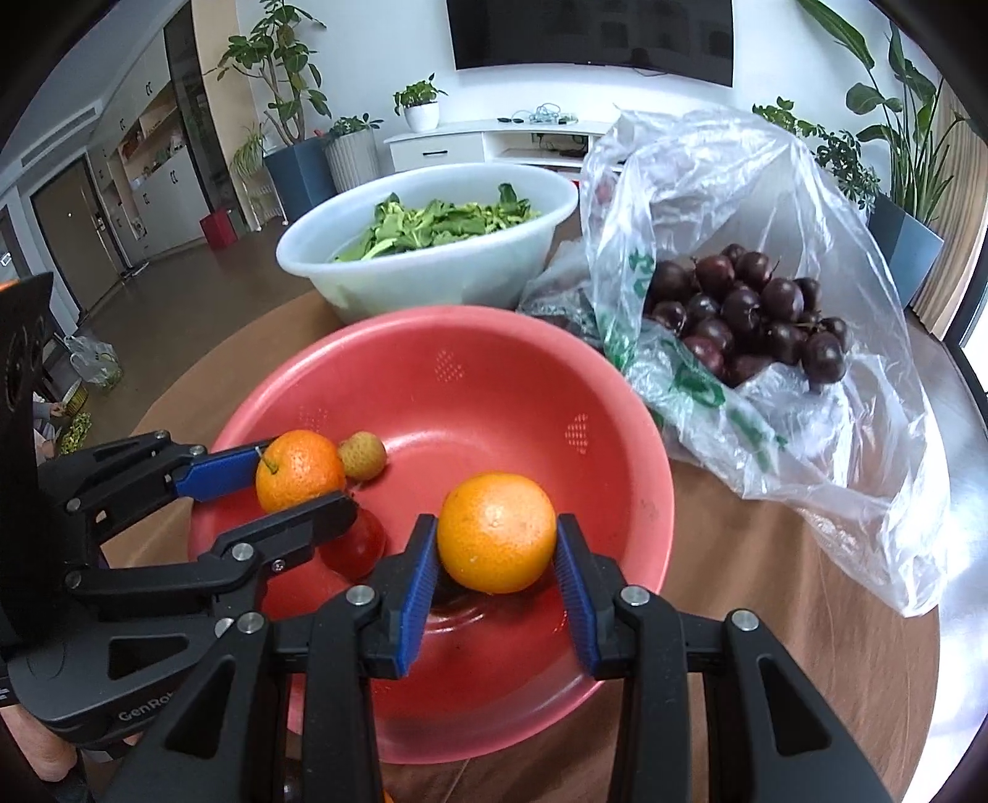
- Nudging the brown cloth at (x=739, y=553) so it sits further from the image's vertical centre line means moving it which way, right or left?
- Right.
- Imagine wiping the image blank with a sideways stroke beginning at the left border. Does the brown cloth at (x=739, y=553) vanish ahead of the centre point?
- No.
